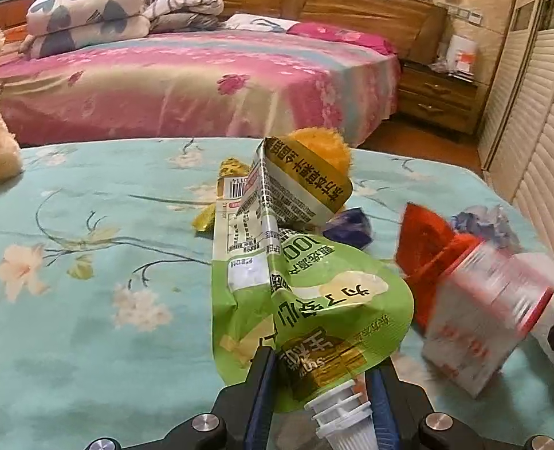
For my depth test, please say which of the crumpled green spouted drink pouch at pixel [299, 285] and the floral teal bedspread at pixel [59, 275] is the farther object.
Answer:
floral teal bedspread
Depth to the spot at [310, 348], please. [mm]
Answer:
103
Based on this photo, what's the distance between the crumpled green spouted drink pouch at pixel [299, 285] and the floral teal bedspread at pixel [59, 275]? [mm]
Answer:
214
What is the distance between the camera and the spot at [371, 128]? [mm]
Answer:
1325
